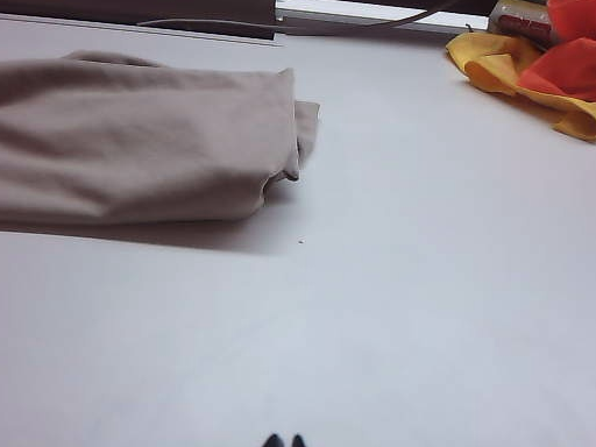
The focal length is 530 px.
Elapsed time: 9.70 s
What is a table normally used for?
Holding things on a flat surface
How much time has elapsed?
The elapsed time is 9.70 s.
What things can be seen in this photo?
Folded brown cloth, yellow and red fabric, a can-like object, a cable, a white table
Range to the yellow cloth at <511, 76> in centimeters? Digits only.
55.7
At what distance from the camera does the spot at <169, 226> appear in centimeters? Digits only.
34.0
How far is the spot at <129, 85> from me, looking through this camera in centimeters? Digits only.
45.1
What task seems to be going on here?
Probably handling or folding cloth
